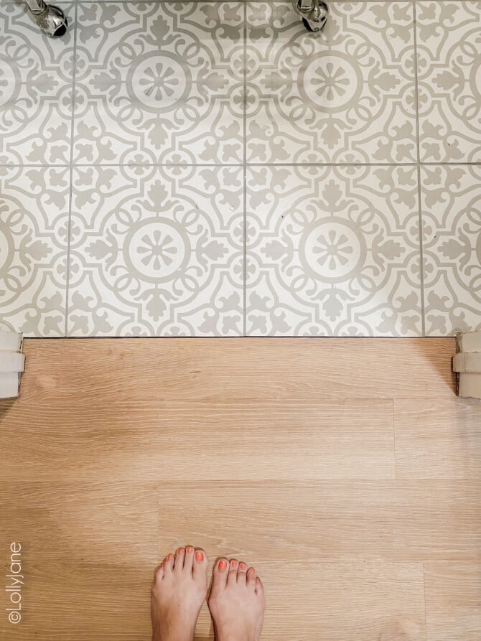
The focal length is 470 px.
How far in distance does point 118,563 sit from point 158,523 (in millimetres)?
114

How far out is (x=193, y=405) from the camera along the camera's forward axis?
996mm

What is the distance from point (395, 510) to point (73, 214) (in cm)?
93

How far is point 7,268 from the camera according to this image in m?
1.03

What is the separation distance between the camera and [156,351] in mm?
1006

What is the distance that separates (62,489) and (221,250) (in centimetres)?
60

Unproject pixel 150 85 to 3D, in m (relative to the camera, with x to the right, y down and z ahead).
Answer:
(-0.20, -0.52, 1.05)

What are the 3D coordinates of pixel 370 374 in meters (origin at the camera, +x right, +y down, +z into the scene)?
(0.27, 0.11, 1.00)

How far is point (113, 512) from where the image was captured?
0.98 meters

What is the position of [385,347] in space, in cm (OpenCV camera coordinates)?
(31, 6, 101)

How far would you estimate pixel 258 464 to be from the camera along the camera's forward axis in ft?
3.23

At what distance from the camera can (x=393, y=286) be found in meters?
1.02

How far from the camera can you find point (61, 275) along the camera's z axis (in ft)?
3.35

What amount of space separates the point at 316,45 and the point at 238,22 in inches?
7.1

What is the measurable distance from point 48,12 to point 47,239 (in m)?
0.49

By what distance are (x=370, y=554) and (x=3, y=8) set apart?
56.4 inches

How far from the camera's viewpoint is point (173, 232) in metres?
1.03

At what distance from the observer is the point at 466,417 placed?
100cm
